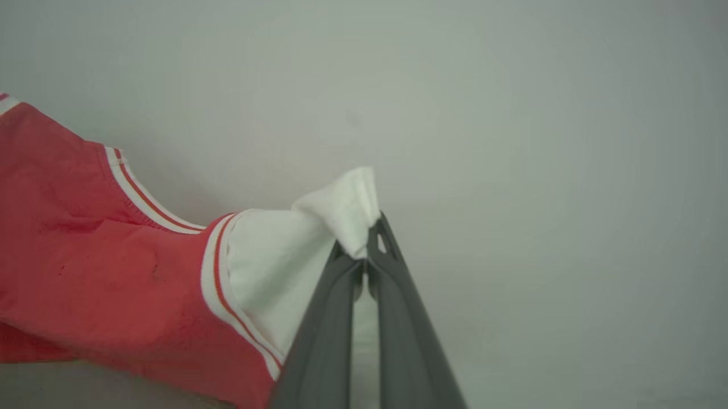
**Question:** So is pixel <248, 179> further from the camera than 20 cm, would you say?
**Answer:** Yes.

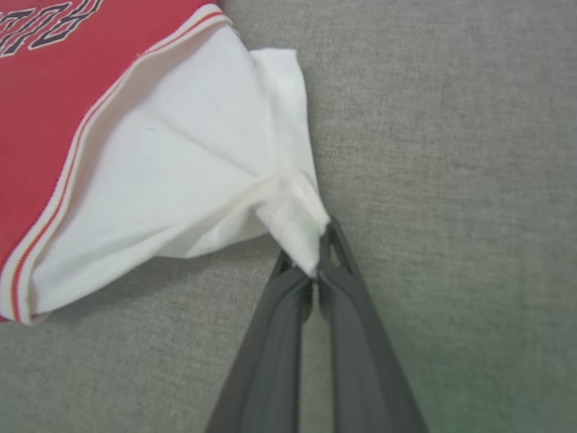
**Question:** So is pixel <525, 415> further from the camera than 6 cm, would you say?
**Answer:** Yes.

